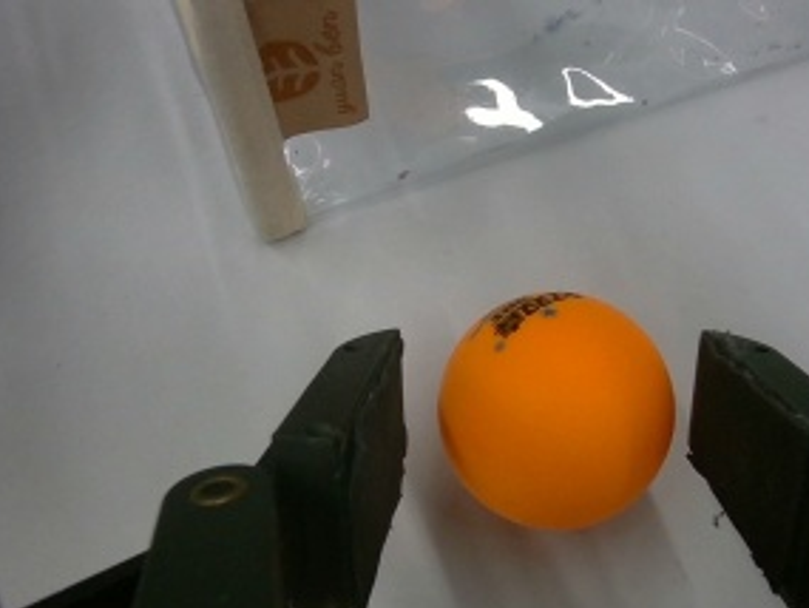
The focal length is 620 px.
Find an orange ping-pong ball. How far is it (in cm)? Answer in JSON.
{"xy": [557, 410], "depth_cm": 8.9}
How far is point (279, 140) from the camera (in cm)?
11.4
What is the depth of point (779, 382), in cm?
7.9
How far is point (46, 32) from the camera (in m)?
0.16
